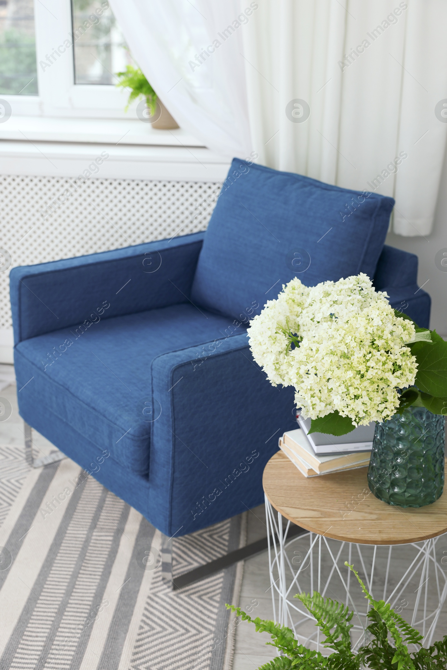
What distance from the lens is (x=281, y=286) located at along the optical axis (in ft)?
6.18

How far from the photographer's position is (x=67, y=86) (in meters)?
2.79

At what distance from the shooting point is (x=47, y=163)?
2.52 metres

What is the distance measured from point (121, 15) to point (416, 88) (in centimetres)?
101

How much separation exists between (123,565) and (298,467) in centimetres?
68

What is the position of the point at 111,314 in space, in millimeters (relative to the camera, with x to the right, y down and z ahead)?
(-362, -66, 2145)

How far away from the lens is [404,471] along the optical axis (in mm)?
1192

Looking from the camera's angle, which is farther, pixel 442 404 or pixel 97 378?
pixel 97 378

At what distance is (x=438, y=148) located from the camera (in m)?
2.15

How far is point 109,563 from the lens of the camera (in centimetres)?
177

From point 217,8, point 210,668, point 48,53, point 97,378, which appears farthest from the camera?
point 48,53

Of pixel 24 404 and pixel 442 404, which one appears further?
pixel 24 404

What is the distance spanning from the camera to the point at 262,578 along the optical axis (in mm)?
1725

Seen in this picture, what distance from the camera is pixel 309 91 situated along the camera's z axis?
219 cm

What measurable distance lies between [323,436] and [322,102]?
1.32 meters

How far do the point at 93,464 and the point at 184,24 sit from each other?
4.94ft

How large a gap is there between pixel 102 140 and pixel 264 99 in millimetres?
680

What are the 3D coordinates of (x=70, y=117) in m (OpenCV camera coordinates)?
(-0.65, -0.92, 2.81)

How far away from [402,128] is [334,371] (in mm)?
1385

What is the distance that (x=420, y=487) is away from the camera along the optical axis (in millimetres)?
1201

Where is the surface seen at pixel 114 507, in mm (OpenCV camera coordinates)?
(-327, 516, 1994)

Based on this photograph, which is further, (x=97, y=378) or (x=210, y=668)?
(x=97, y=378)

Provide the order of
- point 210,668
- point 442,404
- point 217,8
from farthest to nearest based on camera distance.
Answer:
point 217,8
point 210,668
point 442,404
